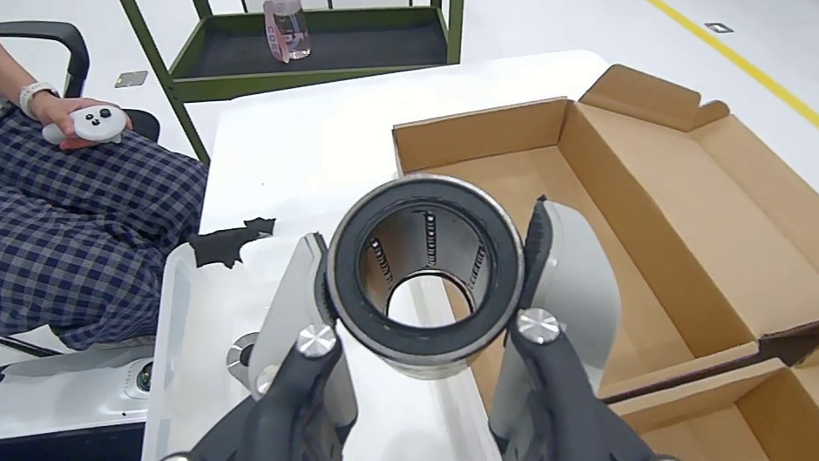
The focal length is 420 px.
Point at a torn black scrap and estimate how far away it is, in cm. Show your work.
Pixel: (221, 247)
Edge pixels: (196, 257), (272, 234)
Span in the image = sqrt((272 - 196)^2 + (257 - 234)^2) = 79 px
Actual span: about 6.1 cm
Distance from the camera = focal length * actual span / span in the image = 420 * 6.1 / 79 = 32.4 cm
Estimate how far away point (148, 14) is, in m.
2.11
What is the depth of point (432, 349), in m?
0.10
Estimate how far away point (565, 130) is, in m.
0.50
